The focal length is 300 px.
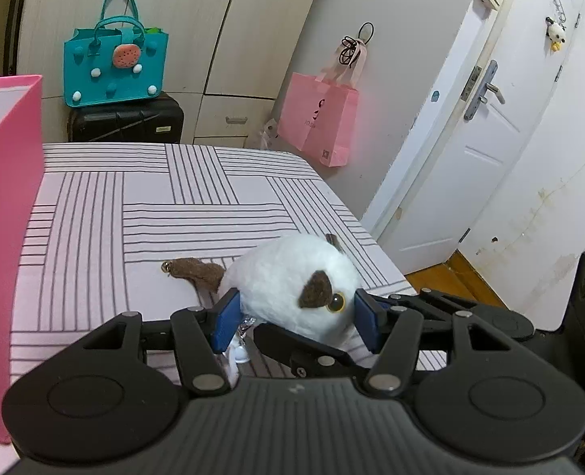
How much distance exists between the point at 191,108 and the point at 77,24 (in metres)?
0.556

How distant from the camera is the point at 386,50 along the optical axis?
2.475 feet

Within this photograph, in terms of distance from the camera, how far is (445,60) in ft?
2.023

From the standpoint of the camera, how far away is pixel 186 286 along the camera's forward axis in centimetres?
22.1

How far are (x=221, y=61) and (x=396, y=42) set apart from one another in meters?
0.614

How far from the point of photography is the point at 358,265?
31.5 cm

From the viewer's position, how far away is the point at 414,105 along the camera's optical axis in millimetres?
721

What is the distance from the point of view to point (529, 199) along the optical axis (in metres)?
1.210

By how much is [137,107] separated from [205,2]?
0.430 m

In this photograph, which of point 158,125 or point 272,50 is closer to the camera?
point 158,125

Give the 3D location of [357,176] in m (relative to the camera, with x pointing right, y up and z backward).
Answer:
(0.207, 0.192, -0.928)

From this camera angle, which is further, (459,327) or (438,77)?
(438,77)

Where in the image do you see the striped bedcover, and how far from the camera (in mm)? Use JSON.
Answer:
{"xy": [195, 218], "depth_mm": 282}

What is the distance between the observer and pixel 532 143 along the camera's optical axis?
1.137 meters

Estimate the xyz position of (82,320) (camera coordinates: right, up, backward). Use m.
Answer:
(-0.142, -0.058, -0.162)

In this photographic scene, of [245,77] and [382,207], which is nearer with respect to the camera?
[382,207]

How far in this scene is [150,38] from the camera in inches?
23.60

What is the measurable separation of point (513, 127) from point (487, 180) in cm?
29.4
